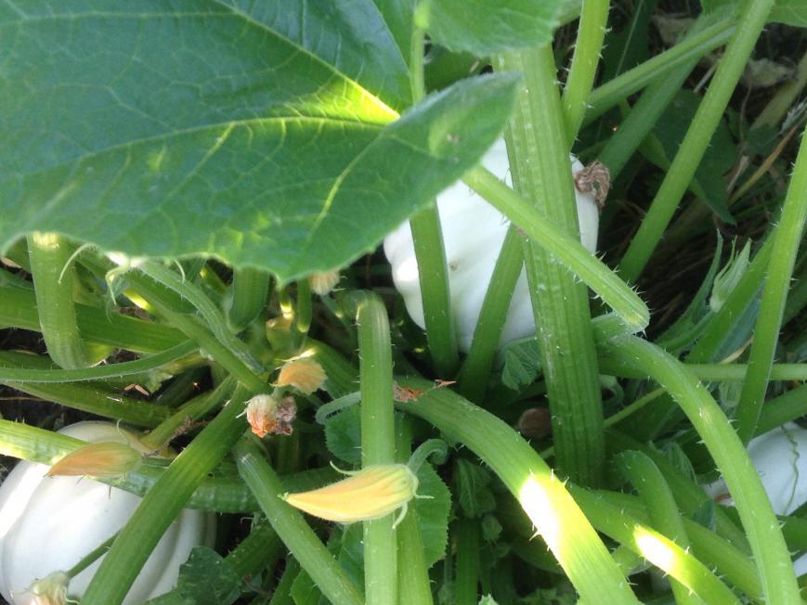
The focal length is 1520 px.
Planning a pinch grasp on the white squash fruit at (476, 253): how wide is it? 14 centimetres.
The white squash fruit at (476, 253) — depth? 95 centimetres.
